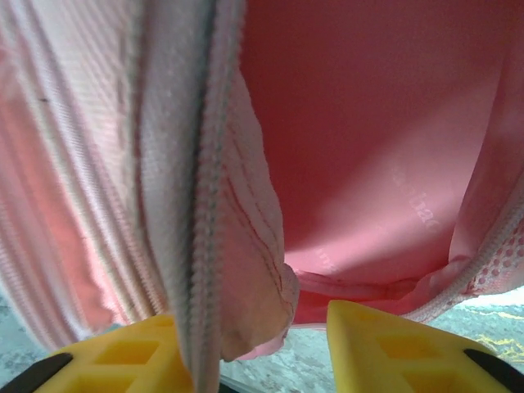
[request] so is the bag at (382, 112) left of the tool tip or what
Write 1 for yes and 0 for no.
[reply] 0
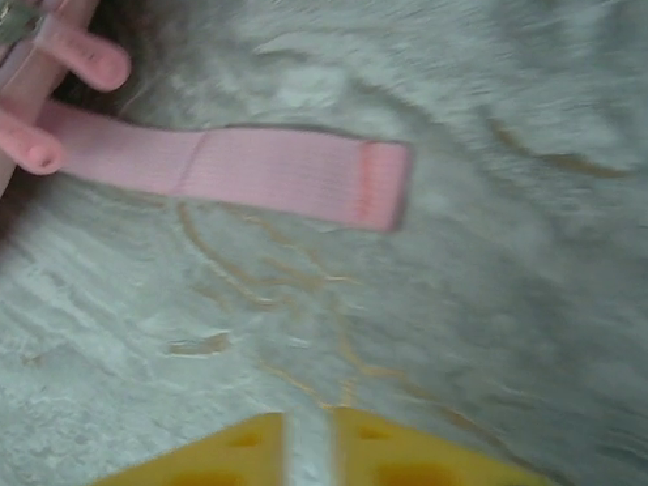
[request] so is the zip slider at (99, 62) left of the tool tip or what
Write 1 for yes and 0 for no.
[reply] 1
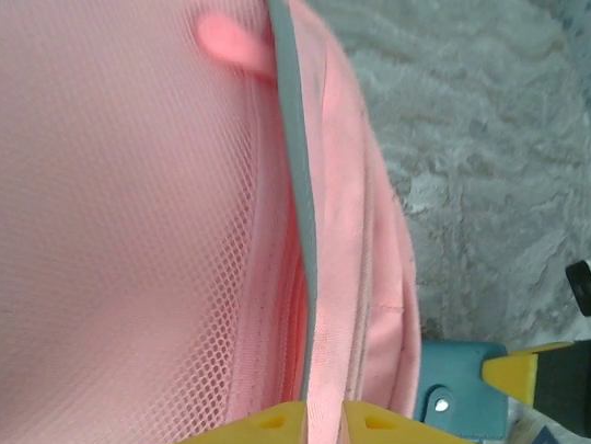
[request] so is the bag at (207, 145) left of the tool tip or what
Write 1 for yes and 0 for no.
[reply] 1
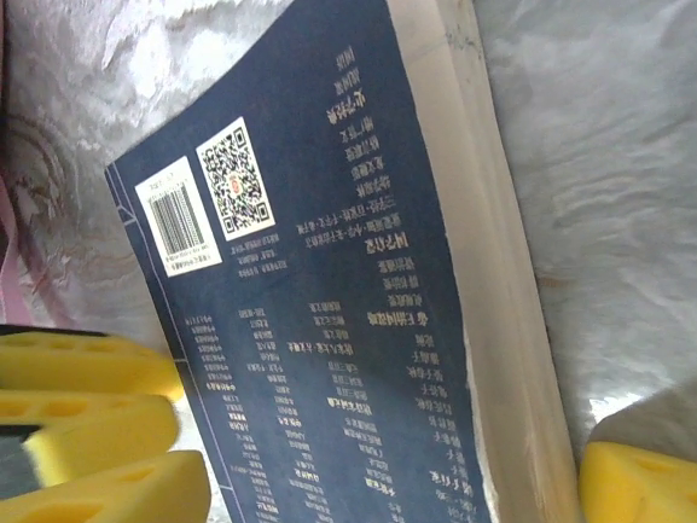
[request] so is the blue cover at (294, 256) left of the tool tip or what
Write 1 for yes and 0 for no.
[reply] 1
